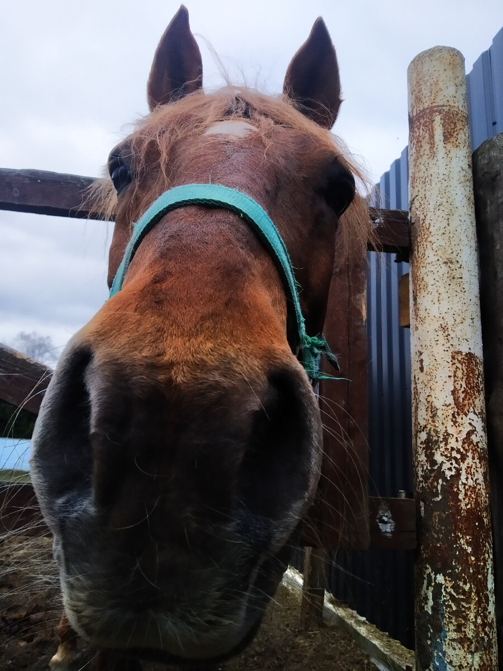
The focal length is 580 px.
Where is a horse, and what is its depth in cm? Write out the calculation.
Pixel: (200, 358)
Edge pixels: (143, 658), (317, 20)
Apparent span = √((317 − 143)² + (658 − 20)²) = 661 px
Real span ≈ 57.4 cm
Depth = focal length × real span / apparent span = 580 × 57.4 / 661 = 50.4 cm
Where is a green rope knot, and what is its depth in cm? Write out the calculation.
Pixel: (315, 356)
Edge pixels: (304, 331), (326, 379)
Apparent span = √((326 − 304)² + (379 − 331)²) = 53 px
Real span ≈ 6.8 cm
Depth = focal length × real span / apparent span = 580 × 6.8 / 53 = 74.4 cm
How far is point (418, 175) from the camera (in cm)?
93.1
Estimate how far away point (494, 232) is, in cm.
88.7
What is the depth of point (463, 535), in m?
0.801
